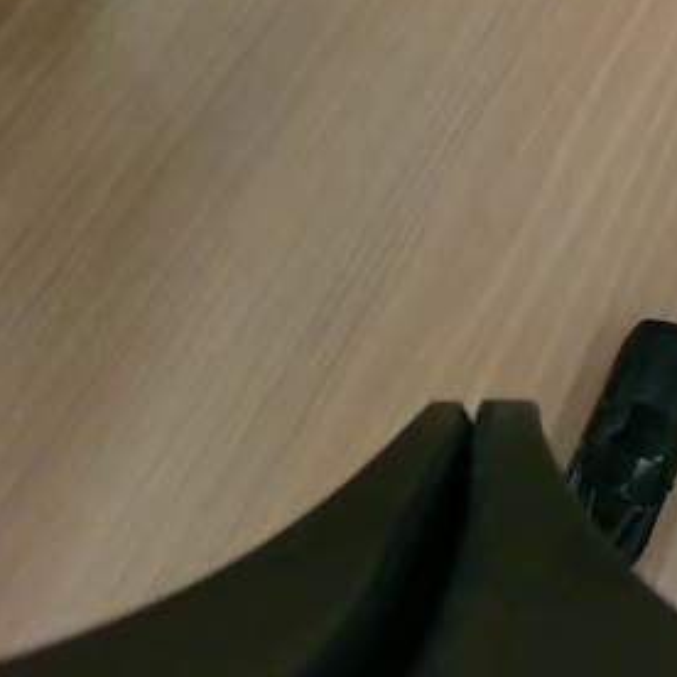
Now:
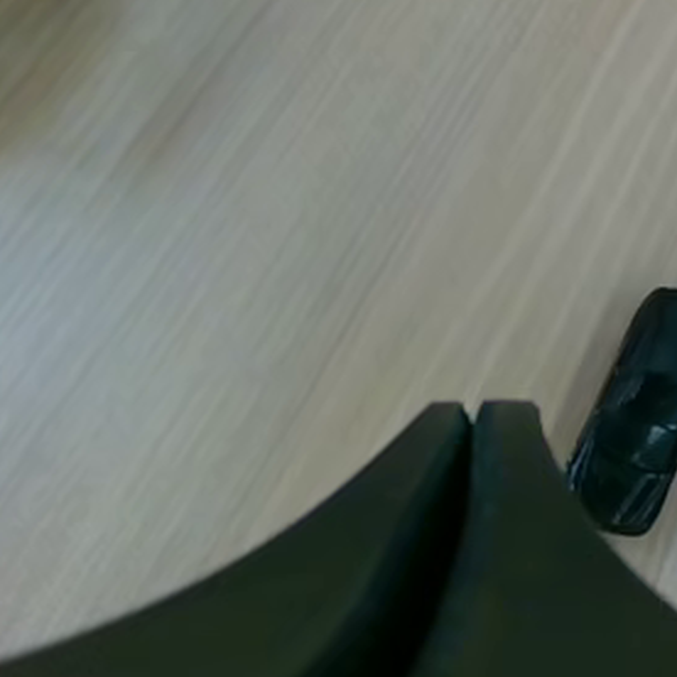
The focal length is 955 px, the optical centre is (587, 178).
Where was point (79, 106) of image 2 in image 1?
[69, 142]
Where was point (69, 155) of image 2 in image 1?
[59, 191]
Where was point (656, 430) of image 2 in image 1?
[642, 462]
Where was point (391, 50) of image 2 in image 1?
[379, 84]
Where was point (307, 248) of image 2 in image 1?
[296, 282]
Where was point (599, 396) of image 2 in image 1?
[586, 428]
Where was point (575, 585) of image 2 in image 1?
on the gripper
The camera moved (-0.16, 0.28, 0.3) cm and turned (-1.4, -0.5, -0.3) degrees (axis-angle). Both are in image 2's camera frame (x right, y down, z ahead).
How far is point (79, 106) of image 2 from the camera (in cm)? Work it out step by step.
Match in image 1: (69, 142)
Lens distortion: small
Without the rotation = (69, 142) rotated by (1.4, 0.5, 0.3) degrees = (79, 116)
Disparity in y = 116 - 106 = 10 px
Pixels from centre = 116 - 178 = -62 px
Depth = (focal length * move down - pixels from centre * move ahead) / disparity = (955 * 0.28 - (-62) * 0.3) / 10 = (267.4 - (-18.6)) / 10 = 286 / 10 = 28.6 cm
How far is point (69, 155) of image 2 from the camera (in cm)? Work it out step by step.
Match in image 1: (59, 191)
Lens distortion: small
Without the rotation = (59, 191) rotated by (1.4, 0.5, 0.3) degrees = (70, 165)
Disparity in y = 165 - 155 = 10 px
Pixels from centre = 165 - 178 = -13 px
Depth = (focal length * move down - pixels from centre * move ahead) / disparity = (955 * 0.28 - (-13) * 0.3) / 10 = (267.4 - (-3.9)) / 10 = 271.3 / 10 = 27.1 cm
